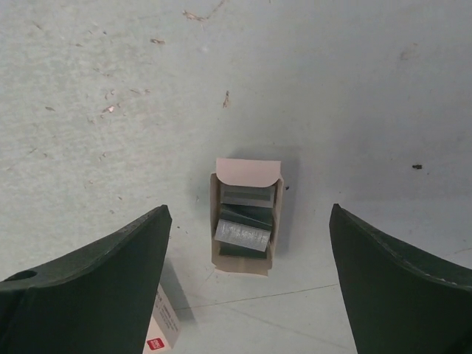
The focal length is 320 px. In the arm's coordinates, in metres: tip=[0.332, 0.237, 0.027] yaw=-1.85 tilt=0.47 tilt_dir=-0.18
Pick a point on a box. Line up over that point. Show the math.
Box: at (257, 173)
Spot straight below the gripper: (249, 207)
Error right in the image ≈ 0.004 m
Error up in the image ≈ 0.021 m
Image right, in the arm's axes = (cos(yaw), sin(yaw)) = (cos(-1.85), sin(-1.85)) = (-0.276, -0.961)
Image up, in the arm's axes = (-sin(yaw), cos(yaw)) = (0.961, -0.276)
Move = error right × image right + error up × image up = 0.004 × (-0.276, -0.961) + 0.021 × (0.961, -0.276) = (0.019, -0.010) m
New position = tip + move = (0.332, 0.237) + (0.019, -0.010) = (0.351, 0.227) m
Length of the move = √(0.019² + (-0.010)²) = 0.021 m
Lined up before the move (within 0.02 m)? 0.021 ≥ 0.02, so no
